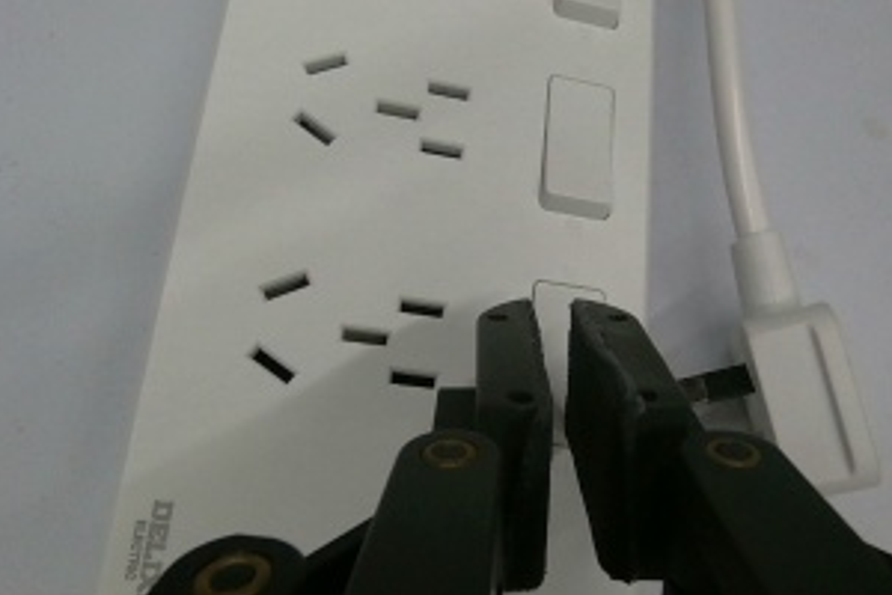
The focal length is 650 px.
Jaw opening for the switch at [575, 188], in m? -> The switch at [575, 188]: about 0.013 m.
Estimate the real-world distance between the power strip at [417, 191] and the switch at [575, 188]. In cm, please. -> Around 2.9 cm.
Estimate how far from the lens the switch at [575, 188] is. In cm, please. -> That's 12.0 cm.
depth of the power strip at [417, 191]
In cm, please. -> That's 11.6 cm.
